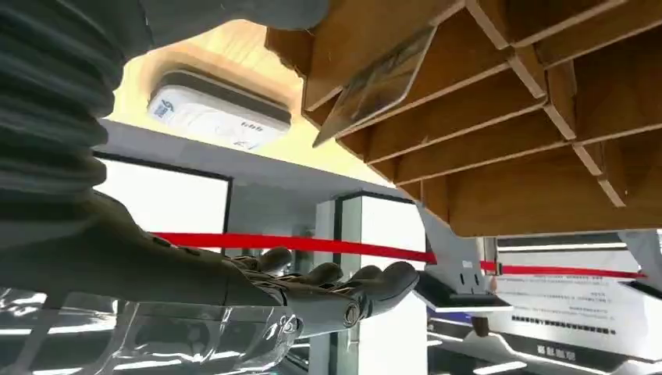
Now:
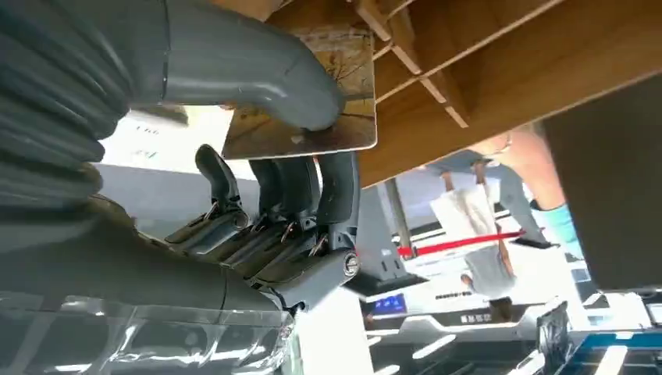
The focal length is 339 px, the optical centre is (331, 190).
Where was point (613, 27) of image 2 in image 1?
out of view
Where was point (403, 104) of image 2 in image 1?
[534, 152]
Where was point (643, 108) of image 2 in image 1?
out of view
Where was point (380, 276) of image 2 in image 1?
[455, 289]
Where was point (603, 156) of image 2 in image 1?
out of view
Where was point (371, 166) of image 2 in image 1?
[477, 215]
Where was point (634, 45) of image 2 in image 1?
out of view
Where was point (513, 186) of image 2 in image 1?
hidden
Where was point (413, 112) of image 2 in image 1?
[546, 166]
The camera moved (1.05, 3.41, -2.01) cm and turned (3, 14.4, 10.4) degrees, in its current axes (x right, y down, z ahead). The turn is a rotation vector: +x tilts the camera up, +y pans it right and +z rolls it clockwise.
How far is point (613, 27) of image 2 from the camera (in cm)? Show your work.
Same point in image 1: out of view, so can't triangulate
Estimated depth ≈ 16.7 cm
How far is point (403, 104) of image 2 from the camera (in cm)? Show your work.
Same point in image 1: (534, 152)
Lens distortion: small
With the camera's turn undone = (534, 152) rotated by (-3, -14.4, -10.4) degrees = (424, 148)
Shift in y = 148 - 104 = 44 px
Pixels from centre = 148 - 190 = -42 px
Depth = (focal length × move down - pixels from centre × move ahead) / shift = (339 × 3.41 - (-42) × (-2.01)) / 44 = (1155.99 - 84.42) / 44 = 1071.57 / 44 = 24.4 cm
